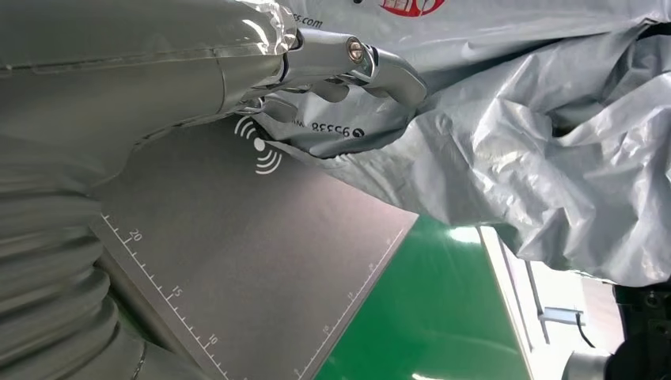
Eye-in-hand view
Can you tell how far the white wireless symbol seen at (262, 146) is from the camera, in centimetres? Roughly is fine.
28 centimetres.

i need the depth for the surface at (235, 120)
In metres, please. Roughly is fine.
0.26 metres.

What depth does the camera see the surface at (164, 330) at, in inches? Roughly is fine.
8 inches.

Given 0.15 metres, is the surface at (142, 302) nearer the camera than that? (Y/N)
N.

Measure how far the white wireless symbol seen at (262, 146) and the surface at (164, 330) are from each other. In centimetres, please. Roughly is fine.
15 centimetres.

